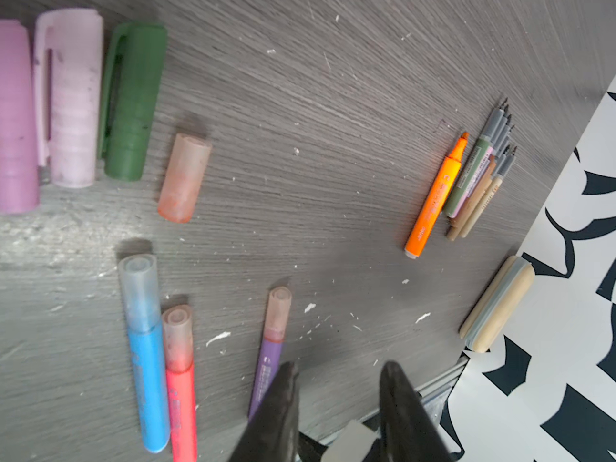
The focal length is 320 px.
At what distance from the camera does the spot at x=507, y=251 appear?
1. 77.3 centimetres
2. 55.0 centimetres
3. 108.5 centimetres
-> 2
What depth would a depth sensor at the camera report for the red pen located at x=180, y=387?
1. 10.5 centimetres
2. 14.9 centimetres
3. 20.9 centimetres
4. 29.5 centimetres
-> 3
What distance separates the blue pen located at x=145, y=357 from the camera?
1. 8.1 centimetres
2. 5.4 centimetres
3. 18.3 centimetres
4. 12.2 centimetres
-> 3
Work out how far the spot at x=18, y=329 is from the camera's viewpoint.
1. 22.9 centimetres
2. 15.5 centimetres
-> 2
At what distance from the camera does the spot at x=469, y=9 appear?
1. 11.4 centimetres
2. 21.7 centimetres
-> 2
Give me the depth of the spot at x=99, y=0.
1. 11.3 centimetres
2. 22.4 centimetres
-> 1
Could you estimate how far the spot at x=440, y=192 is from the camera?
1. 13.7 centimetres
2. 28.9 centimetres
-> 2
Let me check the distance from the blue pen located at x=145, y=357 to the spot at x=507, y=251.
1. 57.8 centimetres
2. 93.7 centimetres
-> 1
